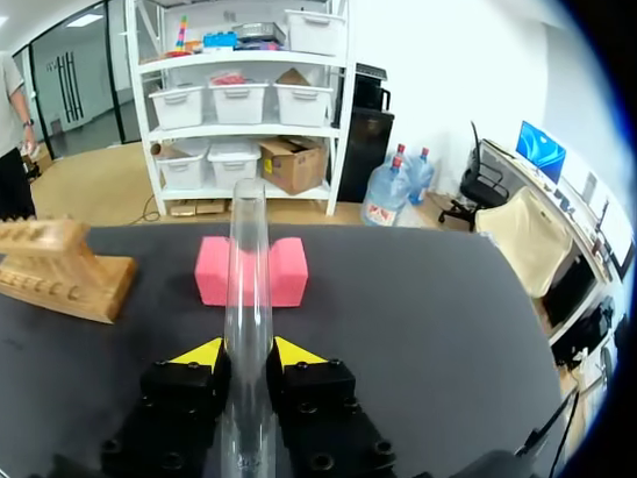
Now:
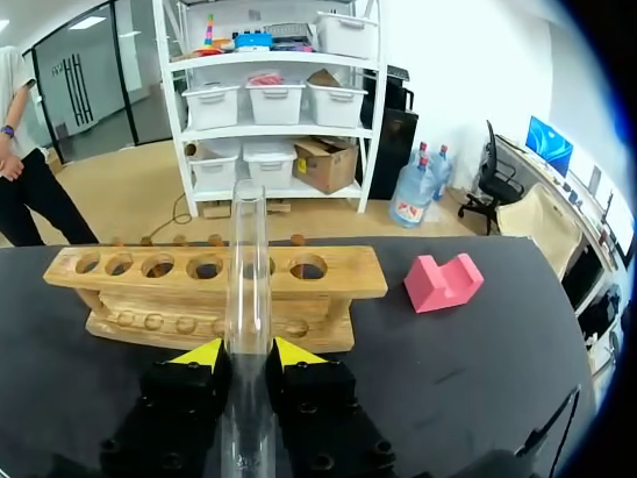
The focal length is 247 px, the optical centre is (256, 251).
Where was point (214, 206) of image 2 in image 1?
[181, 204]
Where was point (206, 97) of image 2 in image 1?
[170, 97]
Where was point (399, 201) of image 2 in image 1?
[370, 204]
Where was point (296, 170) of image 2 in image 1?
[263, 170]
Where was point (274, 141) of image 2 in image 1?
[239, 141]
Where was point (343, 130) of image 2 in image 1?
[308, 130]
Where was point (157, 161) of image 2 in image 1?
[139, 159]
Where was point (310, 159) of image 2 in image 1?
[275, 159]
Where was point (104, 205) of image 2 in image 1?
[84, 200]
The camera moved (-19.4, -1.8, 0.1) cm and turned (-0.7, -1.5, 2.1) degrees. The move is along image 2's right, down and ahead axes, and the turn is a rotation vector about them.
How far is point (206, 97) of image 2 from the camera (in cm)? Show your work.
Match in image 1: (170, 97)
Lens distortion: too large to triangulate
Depth ≈ 105.2 cm
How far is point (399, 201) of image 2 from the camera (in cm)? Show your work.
Match in image 1: (370, 204)
Lens distortion: too large to triangulate
Depth ≈ 141.1 cm
